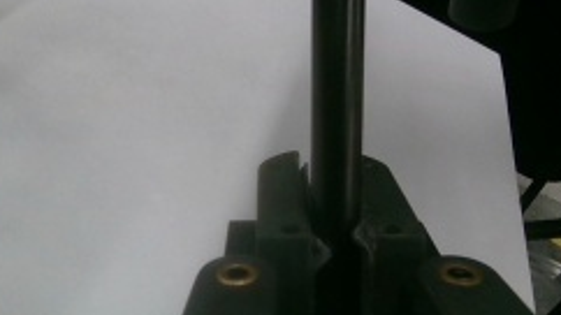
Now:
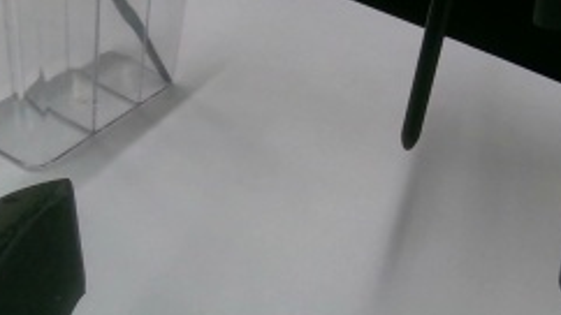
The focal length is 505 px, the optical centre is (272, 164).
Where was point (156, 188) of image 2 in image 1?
out of view
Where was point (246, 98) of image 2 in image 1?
[58, 47]
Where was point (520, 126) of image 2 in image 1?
[414, 87]
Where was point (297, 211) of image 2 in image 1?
[115, 231]
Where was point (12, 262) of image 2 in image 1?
on the gripper
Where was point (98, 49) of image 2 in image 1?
out of view
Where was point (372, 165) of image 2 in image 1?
[232, 148]
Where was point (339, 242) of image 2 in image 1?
[175, 276]
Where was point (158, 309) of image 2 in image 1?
out of view
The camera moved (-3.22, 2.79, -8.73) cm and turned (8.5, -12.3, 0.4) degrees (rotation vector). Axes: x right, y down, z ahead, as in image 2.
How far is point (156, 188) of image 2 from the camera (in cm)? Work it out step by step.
Match in image 1: out of view, so can't triangulate
Estimated depth ≈ 26.7 cm
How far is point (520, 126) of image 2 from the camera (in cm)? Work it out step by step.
Match in image 1: (414, 87)
Lens distortion: small
With the camera's turn undone = (414, 87) rotated by (-8.5, 12.3, -0.4) degrees = (538, 158)
Parallax in y = 158 − 126 = 32 px
Pixels from centre = 158 − 164 = -6 px
Depth = (focal length × move down − pixels from centre × move ahead) ÷ parallax = (505 × 2.79 − (-6) × (-8.73)) ÷ 32 = (1408.95 − 52.38) ÷ 32 = 1356.57 ÷ 32 = 42.4 cm
